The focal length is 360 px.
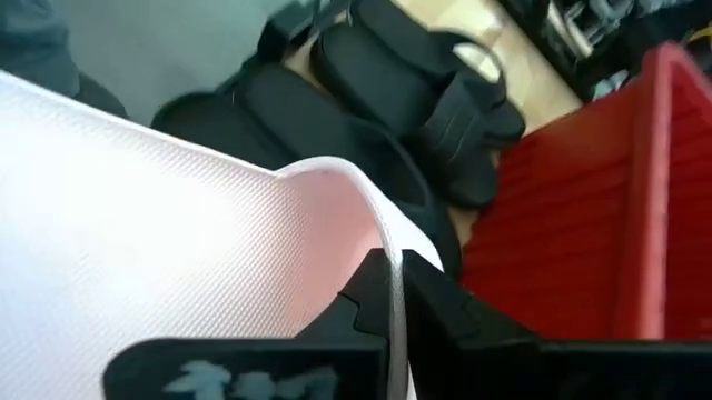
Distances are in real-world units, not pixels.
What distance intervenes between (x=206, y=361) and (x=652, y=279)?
26.6cm

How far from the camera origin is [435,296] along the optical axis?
0.073 metres

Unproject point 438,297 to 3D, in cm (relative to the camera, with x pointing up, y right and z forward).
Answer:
(-1.9, 1.6, 7.3)

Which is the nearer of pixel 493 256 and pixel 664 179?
pixel 664 179

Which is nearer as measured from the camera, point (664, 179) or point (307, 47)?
point (664, 179)

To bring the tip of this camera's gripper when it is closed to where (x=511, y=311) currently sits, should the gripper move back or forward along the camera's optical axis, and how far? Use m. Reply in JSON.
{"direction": "forward", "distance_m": 0.187}

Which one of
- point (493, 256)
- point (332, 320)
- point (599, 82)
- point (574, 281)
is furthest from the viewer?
point (599, 82)

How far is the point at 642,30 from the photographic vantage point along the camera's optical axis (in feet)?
1.816

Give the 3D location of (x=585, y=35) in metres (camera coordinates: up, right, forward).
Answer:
(0.328, 0.447, 0.698)

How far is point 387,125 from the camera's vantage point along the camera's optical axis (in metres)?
0.383

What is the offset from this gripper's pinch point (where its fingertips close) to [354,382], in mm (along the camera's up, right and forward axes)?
(0, -11, -73)

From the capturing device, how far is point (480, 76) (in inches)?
18.67

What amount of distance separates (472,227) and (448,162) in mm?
94

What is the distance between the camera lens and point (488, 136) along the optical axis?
48.0cm

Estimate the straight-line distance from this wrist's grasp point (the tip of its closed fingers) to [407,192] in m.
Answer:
0.233

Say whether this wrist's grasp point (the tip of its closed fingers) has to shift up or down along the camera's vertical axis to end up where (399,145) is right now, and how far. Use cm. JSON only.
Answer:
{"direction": "up", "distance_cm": 7.4}

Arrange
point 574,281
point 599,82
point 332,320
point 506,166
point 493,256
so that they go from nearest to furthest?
point 332,320, point 574,281, point 493,256, point 506,166, point 599,82

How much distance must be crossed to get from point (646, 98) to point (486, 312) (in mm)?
361

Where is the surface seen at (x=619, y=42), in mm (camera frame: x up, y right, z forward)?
(263, 431, 587)

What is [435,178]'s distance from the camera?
0.400 meters

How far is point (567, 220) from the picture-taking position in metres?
0.310

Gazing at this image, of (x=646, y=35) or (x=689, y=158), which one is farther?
(x=646, y=35)

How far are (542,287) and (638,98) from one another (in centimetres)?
20.3

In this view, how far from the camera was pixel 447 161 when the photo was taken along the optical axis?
0.386 metres

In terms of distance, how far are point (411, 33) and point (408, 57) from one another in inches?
1.69

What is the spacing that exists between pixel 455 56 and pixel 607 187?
0.268 metres

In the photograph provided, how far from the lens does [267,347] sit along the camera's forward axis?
0.114 feet
